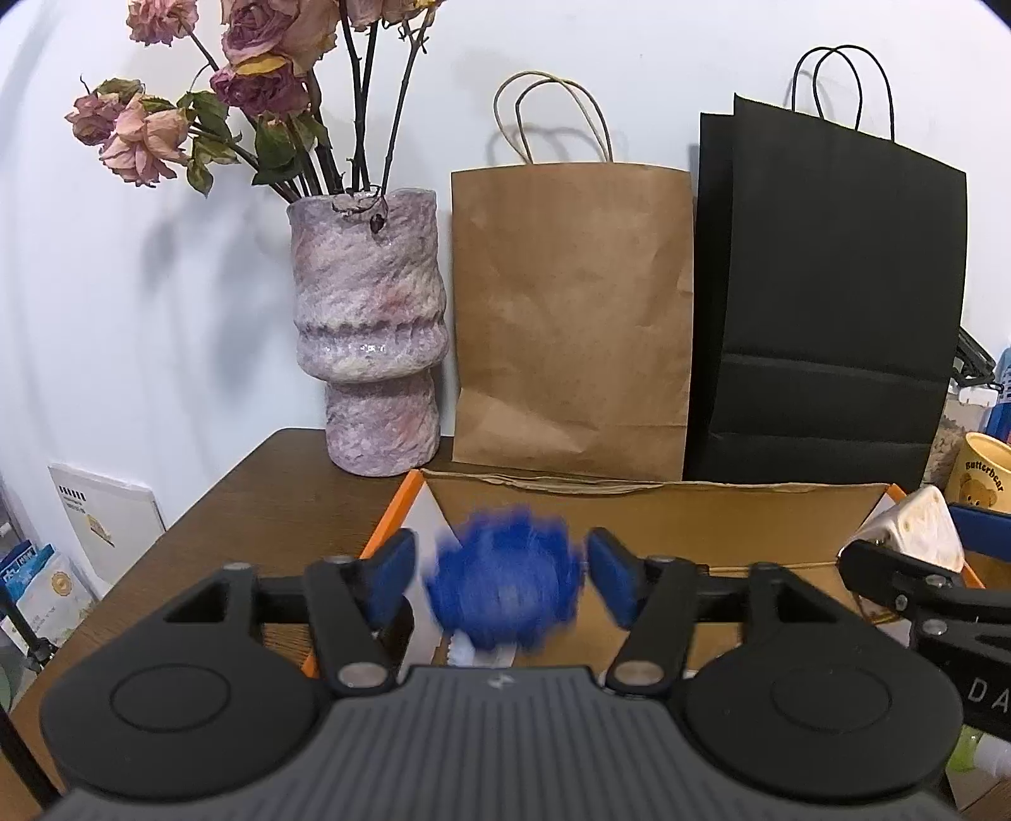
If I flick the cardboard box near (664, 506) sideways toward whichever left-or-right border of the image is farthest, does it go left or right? left
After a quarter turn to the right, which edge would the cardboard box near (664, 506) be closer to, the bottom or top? bottom
